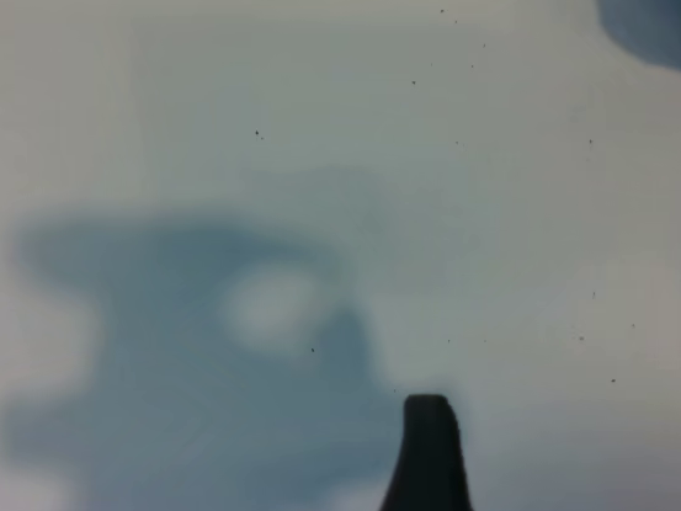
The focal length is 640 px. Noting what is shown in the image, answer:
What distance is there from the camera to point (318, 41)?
35.5 cm

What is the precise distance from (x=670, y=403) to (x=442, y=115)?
181 mm

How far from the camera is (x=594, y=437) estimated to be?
29.9cm

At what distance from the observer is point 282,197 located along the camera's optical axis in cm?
32.3

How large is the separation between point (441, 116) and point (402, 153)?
32mm

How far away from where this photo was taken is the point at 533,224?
0.327 m

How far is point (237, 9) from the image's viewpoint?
0.357 meters

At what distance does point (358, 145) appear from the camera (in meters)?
0.337

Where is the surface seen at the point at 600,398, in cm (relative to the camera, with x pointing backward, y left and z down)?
(-30.5, -12.2, 6.7)

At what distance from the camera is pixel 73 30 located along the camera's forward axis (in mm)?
344

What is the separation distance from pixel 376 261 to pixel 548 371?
0.313 ft

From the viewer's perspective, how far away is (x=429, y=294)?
0.307 metres

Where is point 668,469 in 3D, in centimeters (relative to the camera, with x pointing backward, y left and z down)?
(-29.6, -14.8, 9.7)

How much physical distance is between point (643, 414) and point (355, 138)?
7.65 inches

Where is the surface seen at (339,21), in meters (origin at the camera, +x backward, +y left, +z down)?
(-0.360, 0.001, -0.134)

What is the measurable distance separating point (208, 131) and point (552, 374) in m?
0.211

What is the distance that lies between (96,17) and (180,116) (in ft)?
0.252

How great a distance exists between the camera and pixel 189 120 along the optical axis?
13.24 inches
